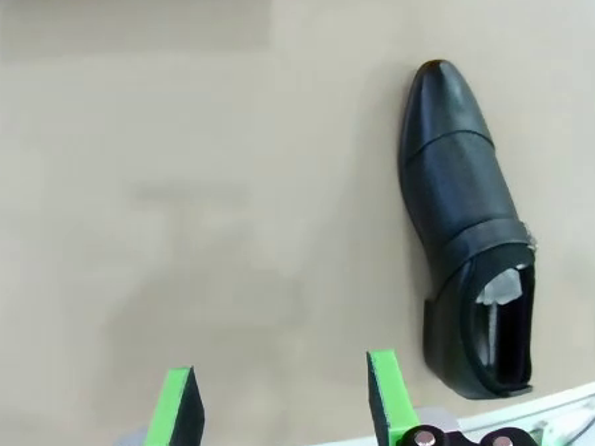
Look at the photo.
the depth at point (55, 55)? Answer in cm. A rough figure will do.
32 cm
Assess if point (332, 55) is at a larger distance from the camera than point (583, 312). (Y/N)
N
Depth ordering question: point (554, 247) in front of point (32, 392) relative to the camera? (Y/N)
N
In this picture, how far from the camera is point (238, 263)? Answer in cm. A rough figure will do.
36 cm
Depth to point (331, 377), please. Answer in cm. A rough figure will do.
38 cm
